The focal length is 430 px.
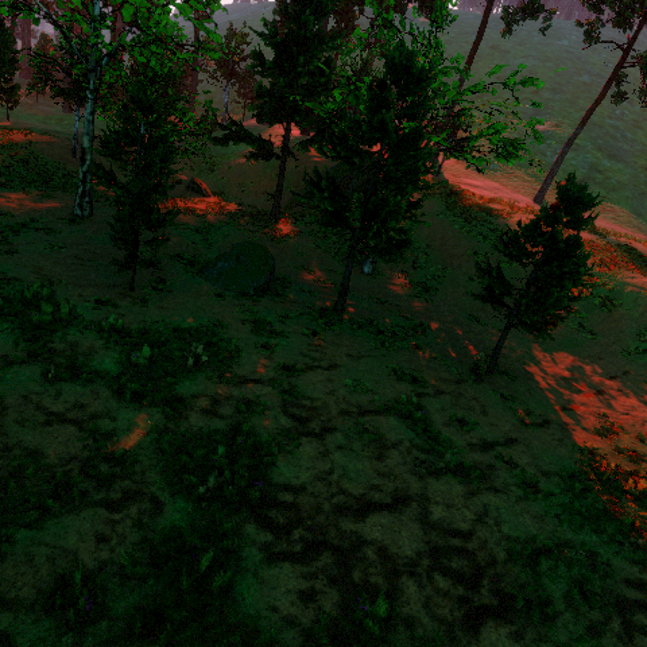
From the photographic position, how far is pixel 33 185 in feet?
68.3

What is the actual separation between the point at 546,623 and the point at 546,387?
9.28 m

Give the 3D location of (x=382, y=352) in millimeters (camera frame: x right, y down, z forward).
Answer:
(1813, 910, 14026)

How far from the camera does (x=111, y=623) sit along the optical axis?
203 inches

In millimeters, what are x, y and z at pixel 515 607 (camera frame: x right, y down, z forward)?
(2840, 4242, 6887)

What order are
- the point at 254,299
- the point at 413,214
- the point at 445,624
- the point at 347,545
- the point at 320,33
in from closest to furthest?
the point at 445,624
the point at 347,545
the point at 413,214
the point at 254,299
the point at 320,33

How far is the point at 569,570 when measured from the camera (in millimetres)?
7829

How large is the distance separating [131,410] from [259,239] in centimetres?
1372

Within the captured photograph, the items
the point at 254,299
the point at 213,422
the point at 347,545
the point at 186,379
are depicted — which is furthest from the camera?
the point at 254,299

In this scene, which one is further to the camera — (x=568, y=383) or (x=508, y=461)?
(x=568, y=383)

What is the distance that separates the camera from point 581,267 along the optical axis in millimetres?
12354

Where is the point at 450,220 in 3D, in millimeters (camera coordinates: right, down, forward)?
(7357, -6078, 25815)

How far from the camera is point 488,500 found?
29.3 feet

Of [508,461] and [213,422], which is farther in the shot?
[508,461]

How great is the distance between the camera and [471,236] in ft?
80.5

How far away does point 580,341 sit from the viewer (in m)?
18.7

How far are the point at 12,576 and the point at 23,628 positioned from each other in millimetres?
729

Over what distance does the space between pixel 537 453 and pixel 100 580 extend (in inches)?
381

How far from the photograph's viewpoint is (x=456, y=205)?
92.3 feet

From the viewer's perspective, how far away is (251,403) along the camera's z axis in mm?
9838

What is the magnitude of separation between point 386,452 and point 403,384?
323 cm

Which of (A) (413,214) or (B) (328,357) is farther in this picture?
(A) (413,214)

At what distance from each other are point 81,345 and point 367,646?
8597mm
